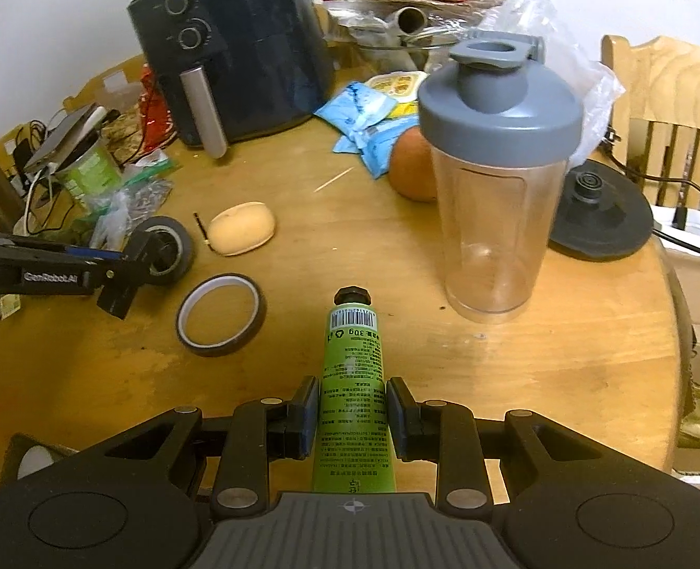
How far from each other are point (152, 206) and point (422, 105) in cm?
44.8

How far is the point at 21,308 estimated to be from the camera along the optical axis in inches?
17.49

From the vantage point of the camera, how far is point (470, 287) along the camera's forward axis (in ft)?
0.88

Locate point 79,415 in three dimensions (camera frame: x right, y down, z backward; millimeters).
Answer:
(-270, 129, -307)

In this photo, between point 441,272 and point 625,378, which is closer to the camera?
point 625,378

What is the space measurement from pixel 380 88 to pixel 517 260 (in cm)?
37.5

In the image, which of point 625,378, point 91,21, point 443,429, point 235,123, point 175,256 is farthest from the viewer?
point 91,21

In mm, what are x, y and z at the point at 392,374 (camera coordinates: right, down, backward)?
(31, 65, -280)

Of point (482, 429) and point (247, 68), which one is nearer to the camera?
point (482, 429)

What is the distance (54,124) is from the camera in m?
0.81

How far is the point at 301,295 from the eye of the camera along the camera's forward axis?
344 millimetres

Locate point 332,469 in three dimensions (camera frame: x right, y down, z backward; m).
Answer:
(-0.006, 0.058, -0.113)

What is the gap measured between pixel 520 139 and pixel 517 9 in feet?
1.12

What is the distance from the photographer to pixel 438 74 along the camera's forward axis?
0.609 ft

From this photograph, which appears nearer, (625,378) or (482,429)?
(482,429)

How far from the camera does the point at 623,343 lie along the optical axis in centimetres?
24.9

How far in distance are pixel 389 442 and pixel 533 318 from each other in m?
0.20

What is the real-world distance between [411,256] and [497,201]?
156 mm

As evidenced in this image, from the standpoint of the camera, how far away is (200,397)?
0.977 ft

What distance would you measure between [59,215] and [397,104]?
2.102ft

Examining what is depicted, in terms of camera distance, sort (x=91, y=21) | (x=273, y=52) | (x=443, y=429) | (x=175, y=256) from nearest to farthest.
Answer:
1. (x=443, y=429)
2. (x=175, y=256)
3. (x=273, y=52)
4. (x=91, y=21)

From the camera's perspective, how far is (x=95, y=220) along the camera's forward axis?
0.48 m

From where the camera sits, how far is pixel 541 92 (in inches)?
6.00
